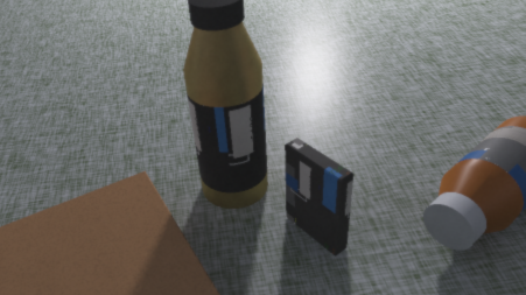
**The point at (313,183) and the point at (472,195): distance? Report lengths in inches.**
about 3.4 inches

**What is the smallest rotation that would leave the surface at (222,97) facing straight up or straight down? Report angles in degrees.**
about 90 deg

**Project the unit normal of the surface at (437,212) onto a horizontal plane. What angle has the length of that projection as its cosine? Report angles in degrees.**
about 0 deg

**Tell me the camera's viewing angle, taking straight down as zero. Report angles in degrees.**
about 51 deg

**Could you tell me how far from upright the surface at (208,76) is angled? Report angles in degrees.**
about 21 deg

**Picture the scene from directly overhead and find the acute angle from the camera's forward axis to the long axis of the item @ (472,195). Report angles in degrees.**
about 48 deg

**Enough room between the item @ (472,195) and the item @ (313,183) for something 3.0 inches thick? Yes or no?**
no

